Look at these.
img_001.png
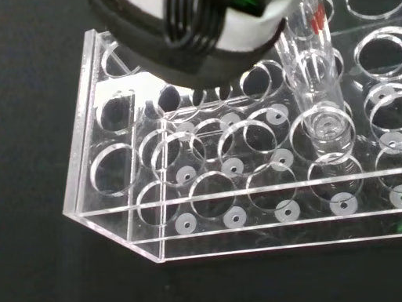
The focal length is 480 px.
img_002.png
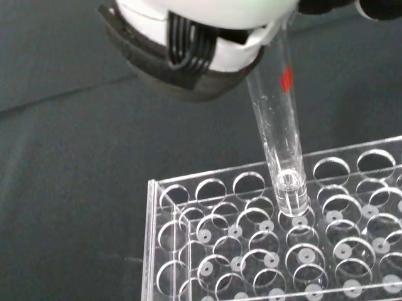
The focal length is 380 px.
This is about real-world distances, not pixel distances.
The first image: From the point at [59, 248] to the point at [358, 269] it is 0.148m.
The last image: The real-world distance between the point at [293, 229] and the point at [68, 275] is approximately 0.184m.
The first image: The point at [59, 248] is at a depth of 0.250m.
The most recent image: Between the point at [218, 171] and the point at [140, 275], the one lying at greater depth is the point at [140, 275].
